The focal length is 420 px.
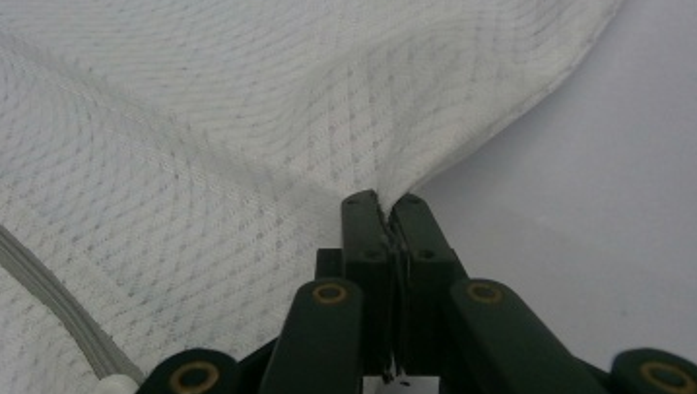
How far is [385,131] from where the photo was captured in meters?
0.128

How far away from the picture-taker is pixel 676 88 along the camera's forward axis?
5.91 inches

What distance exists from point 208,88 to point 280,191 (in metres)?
0.061

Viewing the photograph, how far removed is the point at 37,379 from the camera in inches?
4.60

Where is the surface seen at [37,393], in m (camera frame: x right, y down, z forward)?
(-0.087, 0.055, 0.115)

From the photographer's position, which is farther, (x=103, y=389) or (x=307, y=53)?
(x=307, y=53)

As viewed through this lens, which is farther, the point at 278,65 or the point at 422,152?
the point at 278,65

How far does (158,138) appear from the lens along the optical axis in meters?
0.157

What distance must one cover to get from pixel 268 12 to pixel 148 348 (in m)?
0.138

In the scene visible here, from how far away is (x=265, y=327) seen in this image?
4.38 inches

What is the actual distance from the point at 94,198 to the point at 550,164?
0.162 m

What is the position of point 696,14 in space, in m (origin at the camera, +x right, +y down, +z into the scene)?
(0.130, -0.068, 0.159)

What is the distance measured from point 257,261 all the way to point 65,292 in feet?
0.207

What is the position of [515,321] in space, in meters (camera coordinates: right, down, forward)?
(0.025, 0.019, 0.064)

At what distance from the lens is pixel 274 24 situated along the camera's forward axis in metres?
0.176

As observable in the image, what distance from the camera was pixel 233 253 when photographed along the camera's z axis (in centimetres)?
12.5

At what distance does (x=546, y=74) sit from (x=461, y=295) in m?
0.091

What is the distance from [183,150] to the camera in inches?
5.96

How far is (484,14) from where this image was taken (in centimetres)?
15.0

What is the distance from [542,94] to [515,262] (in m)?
0.053
